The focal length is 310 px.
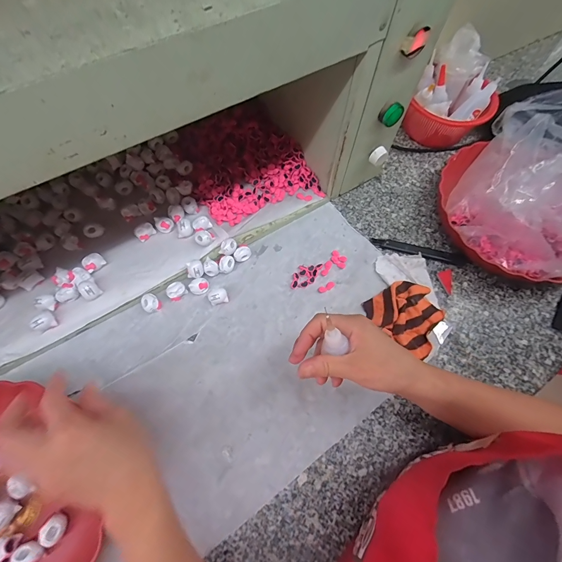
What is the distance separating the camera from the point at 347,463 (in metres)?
0.35

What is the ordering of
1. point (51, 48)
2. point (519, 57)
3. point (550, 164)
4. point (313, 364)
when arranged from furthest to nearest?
point (519, 57) > point (550, 164) > point (313, 364) > point (51, 48)

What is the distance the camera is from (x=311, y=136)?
0.45m

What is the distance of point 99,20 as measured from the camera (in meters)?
0.19

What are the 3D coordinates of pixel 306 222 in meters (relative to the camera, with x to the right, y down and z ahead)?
(0.041, -0.093, 0.482)

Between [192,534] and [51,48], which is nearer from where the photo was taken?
[51,48]

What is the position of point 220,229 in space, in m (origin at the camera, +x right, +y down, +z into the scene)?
(-0.087, -0.074, 0.441)

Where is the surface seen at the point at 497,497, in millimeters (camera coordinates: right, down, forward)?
(144, 144, 203)

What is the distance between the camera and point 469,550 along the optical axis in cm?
17.9

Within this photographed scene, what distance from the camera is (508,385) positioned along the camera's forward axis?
1.288 ft

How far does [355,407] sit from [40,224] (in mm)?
498

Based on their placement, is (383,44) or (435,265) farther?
(435,265)

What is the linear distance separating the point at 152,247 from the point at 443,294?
423mm

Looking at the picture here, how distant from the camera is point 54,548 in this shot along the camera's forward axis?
0.31m

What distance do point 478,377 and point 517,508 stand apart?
23.1 centimetres

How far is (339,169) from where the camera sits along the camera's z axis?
0.43 m

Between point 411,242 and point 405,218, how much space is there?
0.150 feet

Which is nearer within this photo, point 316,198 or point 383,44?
point 383,44

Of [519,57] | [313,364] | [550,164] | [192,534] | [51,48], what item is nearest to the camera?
[51,48]

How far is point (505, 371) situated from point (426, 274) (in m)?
0.16

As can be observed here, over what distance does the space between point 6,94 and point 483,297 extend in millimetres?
537

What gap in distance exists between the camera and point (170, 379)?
0.37 metres

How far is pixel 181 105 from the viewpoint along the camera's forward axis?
0.23m
